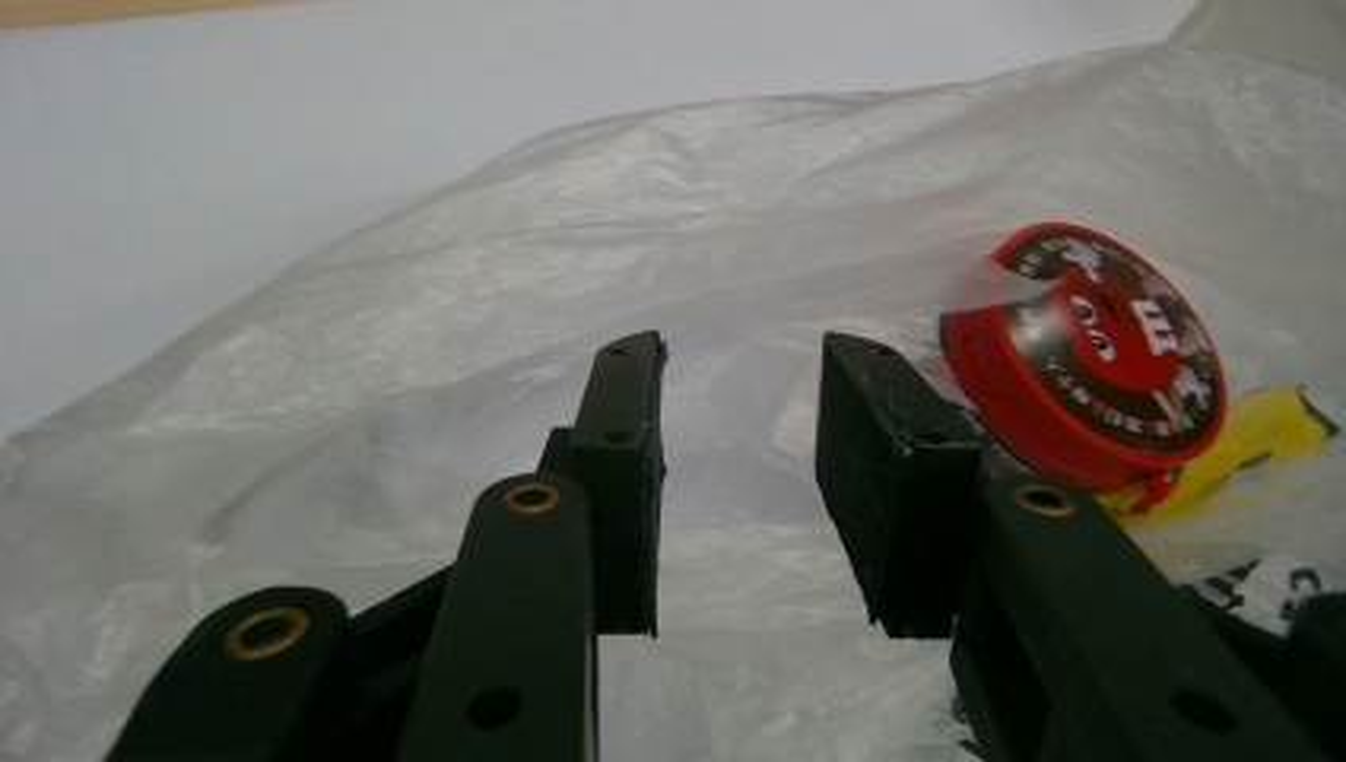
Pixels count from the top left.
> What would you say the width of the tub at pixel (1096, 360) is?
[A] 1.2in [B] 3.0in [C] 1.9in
C
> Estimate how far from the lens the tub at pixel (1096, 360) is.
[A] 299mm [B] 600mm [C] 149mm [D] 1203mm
C
